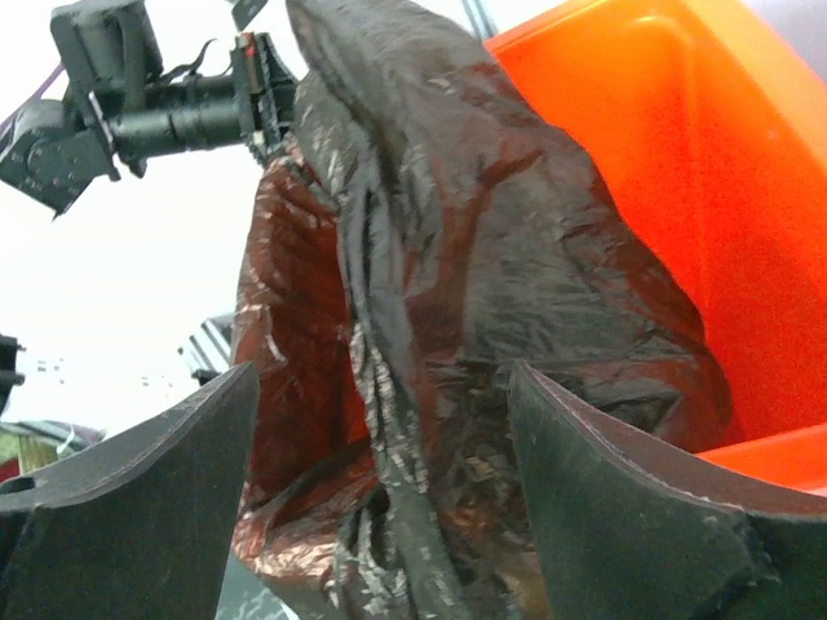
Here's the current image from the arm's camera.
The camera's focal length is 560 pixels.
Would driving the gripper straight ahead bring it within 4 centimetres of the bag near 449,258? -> Yep.
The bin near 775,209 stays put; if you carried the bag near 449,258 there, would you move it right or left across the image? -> Right.
